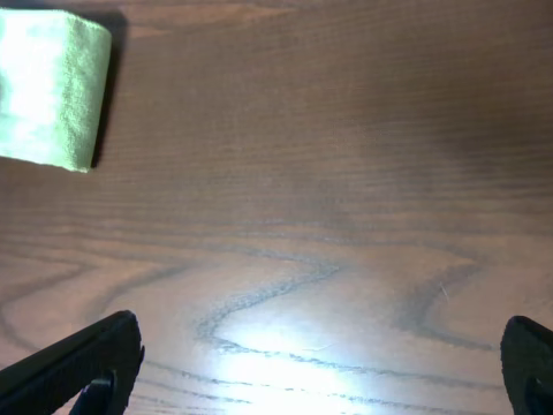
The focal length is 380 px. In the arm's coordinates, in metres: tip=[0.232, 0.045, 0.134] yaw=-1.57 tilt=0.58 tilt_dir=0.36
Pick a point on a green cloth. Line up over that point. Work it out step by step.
Green cloth: pixel (37, 63)
Going straight down, the gripper lands at: (369, 287)
Error right in the image: about -0.237 m
Error up in the image: about 0.156 m
Image right, in the arm's axes = (cos(yaw), sin(yaw)) = (cos(-1.57), sin(-1.57)) = (0.001, -1.000)
Image up, in the arm's axes = (-sin(yaw), cos(yaw)) = (1.000, 0.001)
Move = error right * image right + error up * image up = -0.237 * (0.001, -1.000) + 0.156 * (1.000, 0.001) = (0.156, 0.237) m
Target = tip + move = (0.232, 0.045) + (0.156, 0.237) = (0.388, 0.282) m
Distance to move = sqrt(0.156^2 + 0.237^2) = 0.284 m
Lined up to begin with (within 0.02 m)? 0.284 >= 0.02, so no
